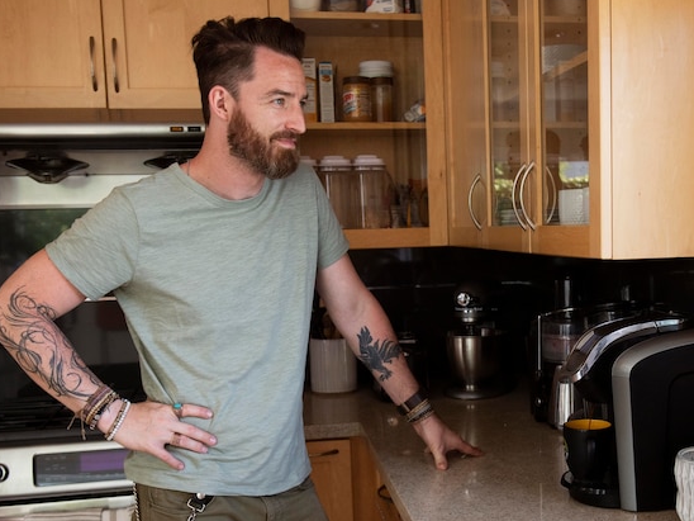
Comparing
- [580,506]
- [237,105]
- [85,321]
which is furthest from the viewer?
[85,321]

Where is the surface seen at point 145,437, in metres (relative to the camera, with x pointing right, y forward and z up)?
(-0.37, 1.42, -0.33)

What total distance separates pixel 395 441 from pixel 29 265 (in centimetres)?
89

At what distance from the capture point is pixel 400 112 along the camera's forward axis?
2.37 m

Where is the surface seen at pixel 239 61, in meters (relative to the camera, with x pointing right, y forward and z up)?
(-0.21, 1.54, 0.40)

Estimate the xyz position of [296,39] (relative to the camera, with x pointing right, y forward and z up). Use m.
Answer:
(-0.10, 1.58, 0.45)

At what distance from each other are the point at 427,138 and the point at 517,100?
692 millimetres

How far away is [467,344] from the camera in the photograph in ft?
6.97

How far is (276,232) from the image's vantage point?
159 cm

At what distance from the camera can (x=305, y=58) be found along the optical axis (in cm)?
231

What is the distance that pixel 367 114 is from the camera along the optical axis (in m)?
2.34

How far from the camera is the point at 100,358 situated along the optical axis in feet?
8.26

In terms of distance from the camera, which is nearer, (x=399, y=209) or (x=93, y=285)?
(x=93, y=285)

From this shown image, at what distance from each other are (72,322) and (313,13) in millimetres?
1251

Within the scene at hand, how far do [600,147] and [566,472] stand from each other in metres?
0.62

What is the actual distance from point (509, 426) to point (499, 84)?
0.82 m

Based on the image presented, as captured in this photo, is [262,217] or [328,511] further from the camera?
[328,511]

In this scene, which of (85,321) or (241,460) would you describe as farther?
(85,321)

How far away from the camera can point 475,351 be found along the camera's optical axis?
84.4 inches

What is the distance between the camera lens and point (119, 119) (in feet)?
6.89

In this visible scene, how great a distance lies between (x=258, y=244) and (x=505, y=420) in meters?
0.82

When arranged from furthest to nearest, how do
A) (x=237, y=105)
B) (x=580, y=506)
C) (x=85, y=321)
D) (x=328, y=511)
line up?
(x=85, y=321) > (x=328, y=511) > (x=237, y=105) > (x=580, y=506)

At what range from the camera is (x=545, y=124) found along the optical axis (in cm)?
149
